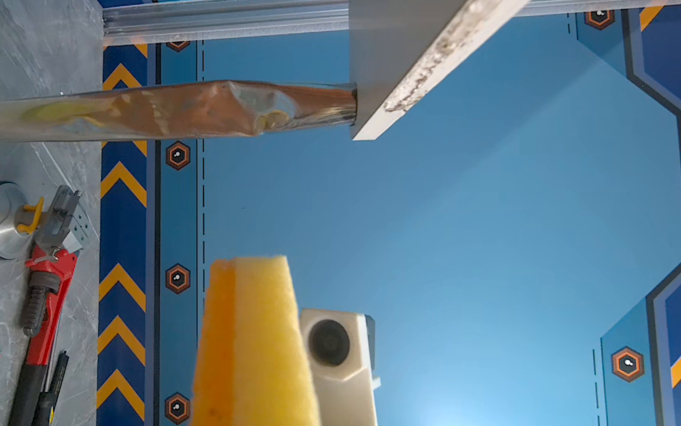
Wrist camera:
1. Work out how far the spot at pixel column 544, row 423 is from the camera's viewpoint.
0.673 m.
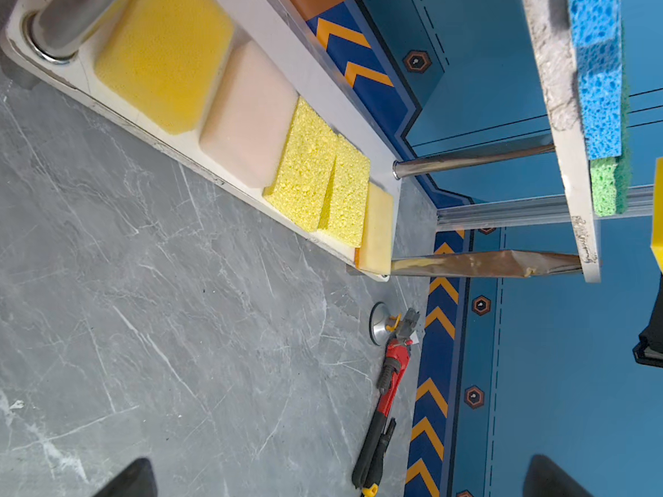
2. Work out how far the spot at pixel column 287, row 249 is from the camera's viewpoint.
0.517 m.
